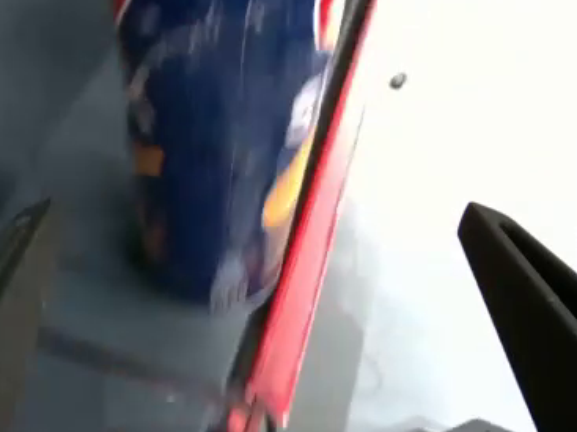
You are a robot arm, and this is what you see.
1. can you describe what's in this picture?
it's a blurry close-up of a dark blue can-like container with orange and yellow patches on a grey surface, next to a slanted red strip and a bright white area, with dark gripper fingers at the left and right edges.
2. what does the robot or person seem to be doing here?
the gripper might be moving to pick up the blue container or having just let it go, but it's hard to tell from one blurry frame.
3. What's the range from the camera to pixel (362, 77) (meters)? Return JSON.
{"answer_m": 0.369}
4. distance camera pixel (54, 74)
Report lengths in meters. Return JSON.
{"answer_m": 0.308}
5. Estimate depth: the can at pixel (219, 124). Report lengths in meters. Return JSON.
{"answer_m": 0.146}
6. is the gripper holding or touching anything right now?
it doesn't look like it's holding anything, as the fingers are wide apart at the edges of the view.
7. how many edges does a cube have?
a cube has 12 edges.
8. Let me know the depth of pixel (129, 335). Report lengths in meters. Return JSON.
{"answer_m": 0.220}
